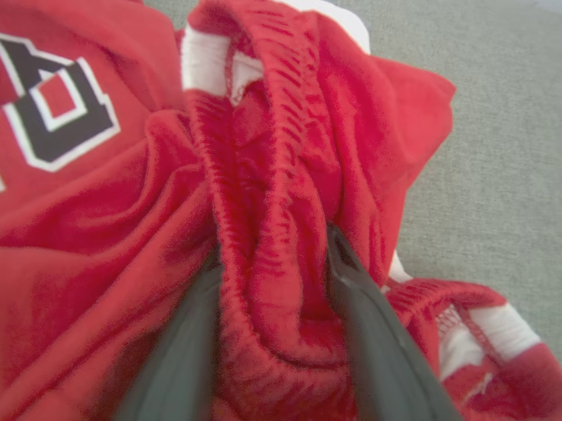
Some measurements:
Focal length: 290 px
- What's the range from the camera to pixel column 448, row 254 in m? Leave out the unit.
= 0.126
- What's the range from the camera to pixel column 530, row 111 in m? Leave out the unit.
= 0.162
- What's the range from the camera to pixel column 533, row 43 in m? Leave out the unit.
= 0.190
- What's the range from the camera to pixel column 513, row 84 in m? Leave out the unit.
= 0.169
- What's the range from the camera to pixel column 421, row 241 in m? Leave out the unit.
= 0.126
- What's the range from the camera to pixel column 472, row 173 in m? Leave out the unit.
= 0.142
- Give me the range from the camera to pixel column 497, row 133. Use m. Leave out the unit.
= 0.153
